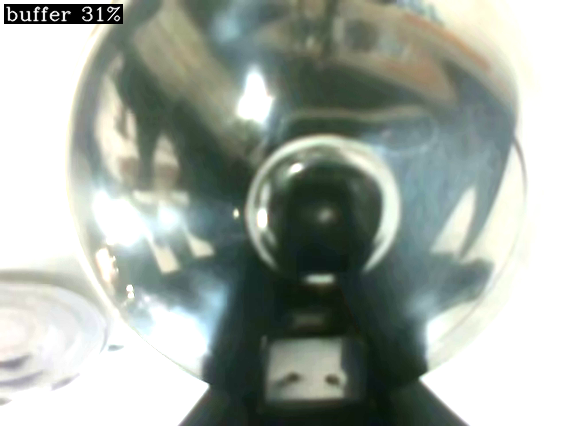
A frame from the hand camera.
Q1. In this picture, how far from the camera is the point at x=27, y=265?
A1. 23.1cm

